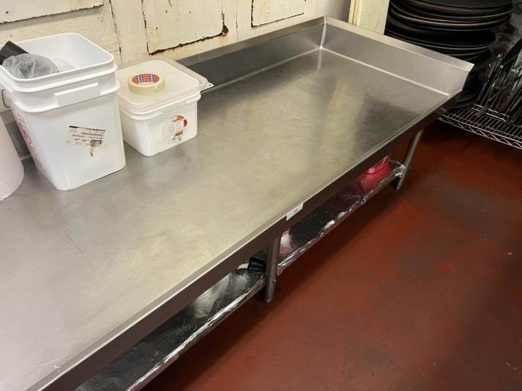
width of the white plastic container located at (x=159, y=106) ... 0.24 metres
the masking tape roll maximum length ... 0.10 metres
the masking tape roll located at (x=146, y=83) ↔ the container lid located at (x=164, y=95) distance ... 0.06 metres
the container lid maximum length ... 0.25 metres
